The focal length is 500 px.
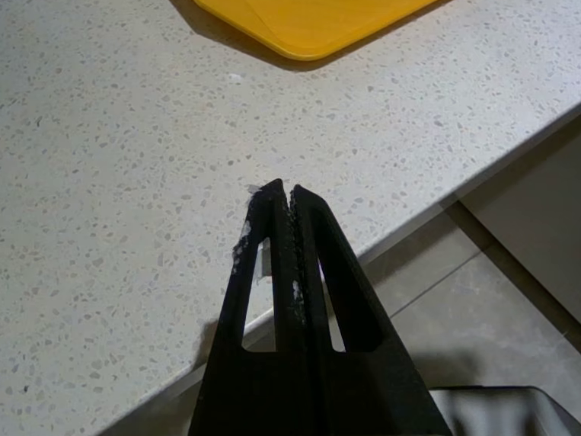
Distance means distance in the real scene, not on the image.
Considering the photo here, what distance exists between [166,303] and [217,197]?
66 millimetres

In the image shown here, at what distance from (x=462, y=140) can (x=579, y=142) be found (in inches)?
25.08

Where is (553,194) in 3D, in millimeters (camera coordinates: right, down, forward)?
(467, -42, 941)

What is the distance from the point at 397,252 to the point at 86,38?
99.1cm

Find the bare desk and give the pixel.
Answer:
(21,231)

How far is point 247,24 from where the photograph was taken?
311mm

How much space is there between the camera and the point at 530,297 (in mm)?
1182

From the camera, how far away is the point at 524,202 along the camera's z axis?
1009 millimetres

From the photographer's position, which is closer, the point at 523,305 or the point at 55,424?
the point at 55,424

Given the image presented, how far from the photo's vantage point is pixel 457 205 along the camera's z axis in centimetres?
125.4

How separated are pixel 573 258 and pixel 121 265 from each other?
0.952 meters

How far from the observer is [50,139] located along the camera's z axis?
0.947 feet

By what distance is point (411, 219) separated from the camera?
285 millimetres

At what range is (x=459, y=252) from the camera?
48.13 inches

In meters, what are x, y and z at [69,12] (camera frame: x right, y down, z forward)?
(-0.154, -0.143, 0.334)

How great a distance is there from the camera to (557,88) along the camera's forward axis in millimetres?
335

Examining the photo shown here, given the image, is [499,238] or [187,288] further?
[499,238]

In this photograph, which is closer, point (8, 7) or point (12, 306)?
point (12, 306)
